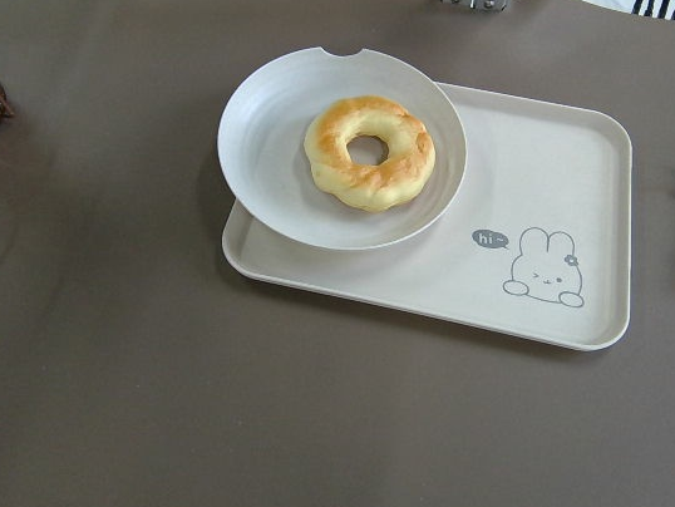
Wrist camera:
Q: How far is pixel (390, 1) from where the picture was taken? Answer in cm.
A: About 58cm from the camera.
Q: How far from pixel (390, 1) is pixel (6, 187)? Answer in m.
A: Straight line: 0.39m.
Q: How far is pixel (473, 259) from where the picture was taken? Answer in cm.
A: Roughly 45cm.
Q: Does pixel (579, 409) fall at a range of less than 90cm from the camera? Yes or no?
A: yes
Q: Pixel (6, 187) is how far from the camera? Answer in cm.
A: I'd say 49cm.
